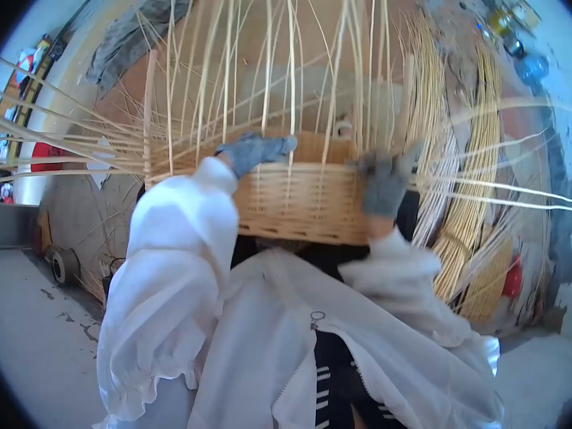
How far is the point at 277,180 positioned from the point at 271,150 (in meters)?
0.064

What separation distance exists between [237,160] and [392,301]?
0.322m

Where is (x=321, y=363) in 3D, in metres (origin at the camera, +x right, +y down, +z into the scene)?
(0.036, 0.164, 0.198)

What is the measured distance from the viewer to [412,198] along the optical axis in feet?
1.321

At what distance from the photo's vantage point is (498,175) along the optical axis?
30.64 inches

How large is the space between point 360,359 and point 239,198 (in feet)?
1.028

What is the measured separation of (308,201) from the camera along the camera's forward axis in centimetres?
37.3

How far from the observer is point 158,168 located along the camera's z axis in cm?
39.8

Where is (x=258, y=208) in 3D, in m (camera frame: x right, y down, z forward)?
(-0.048, -0.010, 0.384)

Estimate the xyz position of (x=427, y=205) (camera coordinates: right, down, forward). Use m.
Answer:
(0.604, -0.037, 0.798)

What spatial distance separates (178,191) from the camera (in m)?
0.220

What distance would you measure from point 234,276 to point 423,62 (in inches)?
54.66

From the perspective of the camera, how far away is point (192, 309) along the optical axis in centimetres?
21.6

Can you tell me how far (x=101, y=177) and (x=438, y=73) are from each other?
206.4 centimetres

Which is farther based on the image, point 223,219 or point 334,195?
point 334,195

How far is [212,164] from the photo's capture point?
0.272 m

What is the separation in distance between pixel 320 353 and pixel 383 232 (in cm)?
18.7

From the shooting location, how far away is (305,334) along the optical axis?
0.242m

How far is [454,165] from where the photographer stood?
80.3 cm
